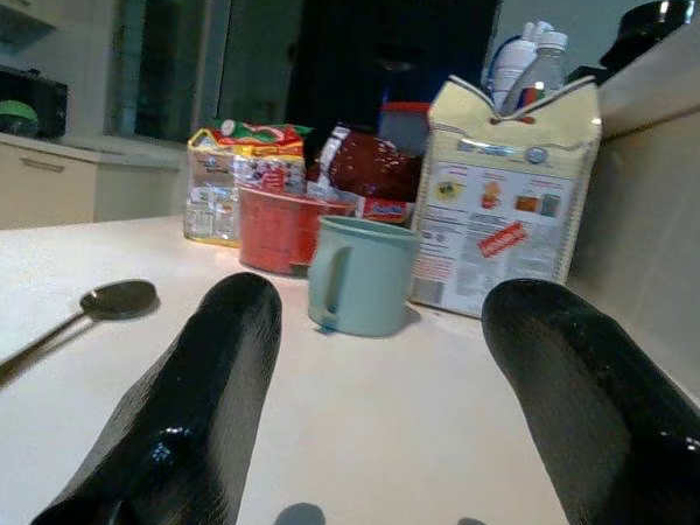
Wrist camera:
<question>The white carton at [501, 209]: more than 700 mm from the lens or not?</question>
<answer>No</answer>
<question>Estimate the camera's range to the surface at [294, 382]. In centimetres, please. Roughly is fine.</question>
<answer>26</answer>
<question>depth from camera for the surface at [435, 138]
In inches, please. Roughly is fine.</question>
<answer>18</answer>
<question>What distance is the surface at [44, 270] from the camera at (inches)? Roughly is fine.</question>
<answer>15</answer>
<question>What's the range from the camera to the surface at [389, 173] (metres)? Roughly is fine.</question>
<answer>0.54</answer>
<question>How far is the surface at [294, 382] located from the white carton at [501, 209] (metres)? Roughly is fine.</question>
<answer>0.27</answer>
